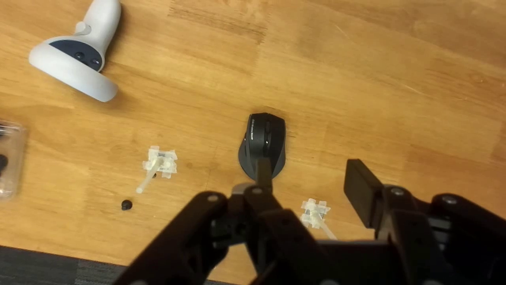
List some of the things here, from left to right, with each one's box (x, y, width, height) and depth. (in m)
- white VR controller: [29, 0, 92, 102], 0.312 m
- small black ball: [121, 200, 12, 11], 0.426 m
- white zip tie: [136, 156, 28, 38], 0.429 m
- black computer mouse: [238, 113, 48, 67], 0.413 m
- white zip tie: [310, 210, 27, 30], 0.468 m

